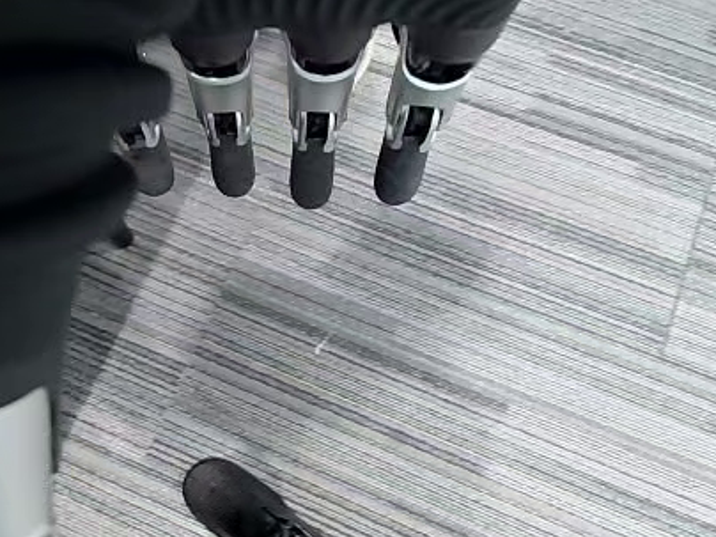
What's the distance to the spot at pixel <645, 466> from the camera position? 59.6 centimeters
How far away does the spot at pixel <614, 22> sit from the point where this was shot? 75.6 centimeters
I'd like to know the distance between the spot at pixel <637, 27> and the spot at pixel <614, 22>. 2.8 centimeters
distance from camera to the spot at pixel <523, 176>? 68.0 centimeters
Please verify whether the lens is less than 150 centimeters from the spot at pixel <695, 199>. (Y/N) Y
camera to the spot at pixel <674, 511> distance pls 58.6 centimeters
